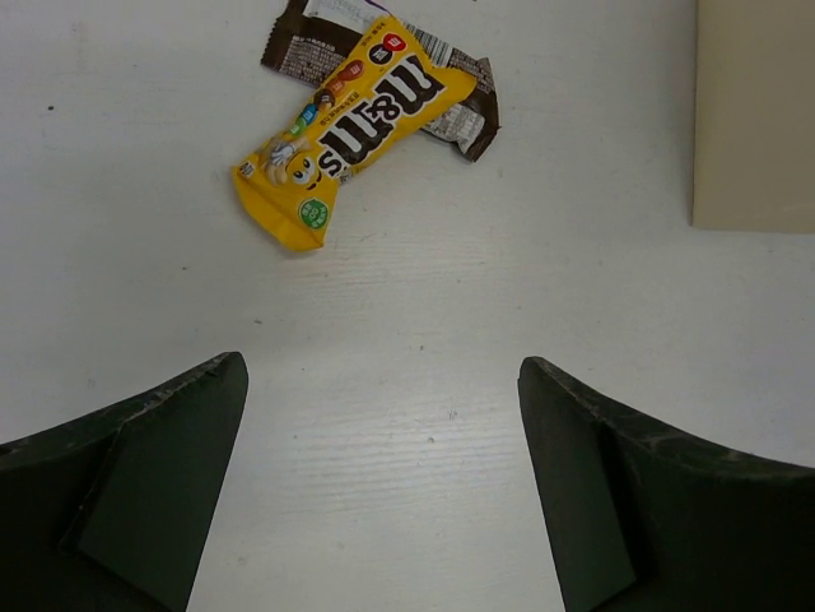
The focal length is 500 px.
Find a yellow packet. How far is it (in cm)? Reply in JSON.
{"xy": [386, 89], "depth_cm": 25.5}
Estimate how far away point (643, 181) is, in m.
0.331
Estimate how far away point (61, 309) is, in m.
0.253
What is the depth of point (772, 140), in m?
0.284
